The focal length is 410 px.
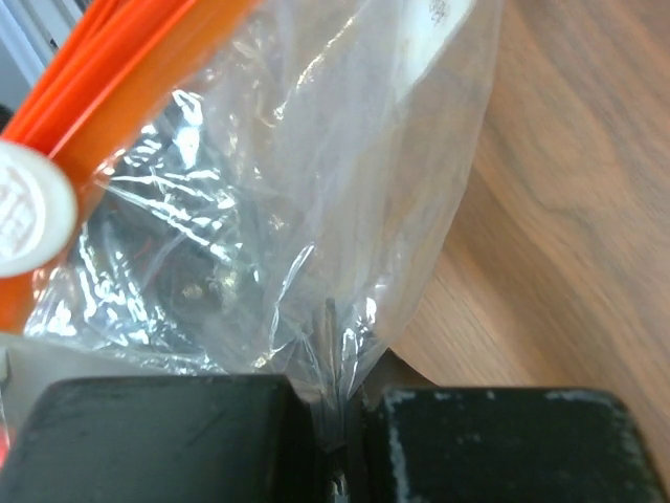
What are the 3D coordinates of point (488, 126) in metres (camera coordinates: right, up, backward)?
(0.080, 0.073, -0.226)

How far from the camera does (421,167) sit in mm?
248

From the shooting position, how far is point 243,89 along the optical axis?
0.276m

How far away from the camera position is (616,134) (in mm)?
203

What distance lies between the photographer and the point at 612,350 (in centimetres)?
22.0

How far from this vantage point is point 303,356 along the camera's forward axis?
91mm

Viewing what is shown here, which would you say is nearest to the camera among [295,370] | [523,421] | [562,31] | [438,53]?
[523,421]

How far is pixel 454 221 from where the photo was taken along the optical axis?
242 mm

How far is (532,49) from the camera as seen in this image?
0.693 ft

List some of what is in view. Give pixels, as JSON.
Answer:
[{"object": "crinkly clear plastic bag", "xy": [314, 189]}]

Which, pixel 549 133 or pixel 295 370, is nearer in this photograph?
pixel 295 370

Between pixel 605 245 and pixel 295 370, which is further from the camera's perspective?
pixel 605 245

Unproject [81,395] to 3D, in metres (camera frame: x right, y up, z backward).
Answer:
(-0.021, -0.011, -0.033)

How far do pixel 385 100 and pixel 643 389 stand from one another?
0.705 ft

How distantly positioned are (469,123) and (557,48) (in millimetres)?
54

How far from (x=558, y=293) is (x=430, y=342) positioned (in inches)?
3.13

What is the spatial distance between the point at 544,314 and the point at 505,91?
12.5 centimetres

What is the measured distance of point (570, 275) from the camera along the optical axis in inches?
8.73
